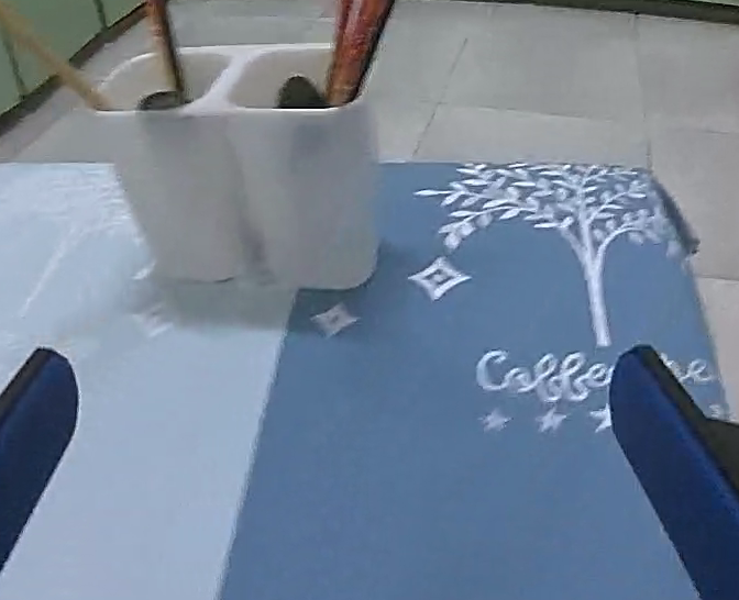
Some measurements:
the camera and point (542, 182) more than 0.9 m apart? No
What's the range from the camera to point (710, 262)? Approximately 1.085 m
Depth estimate for point (283, 354), please. Approximately 0.359 m
how far away is point (389, 198) from point (320, 455) Approximately 0.196 m
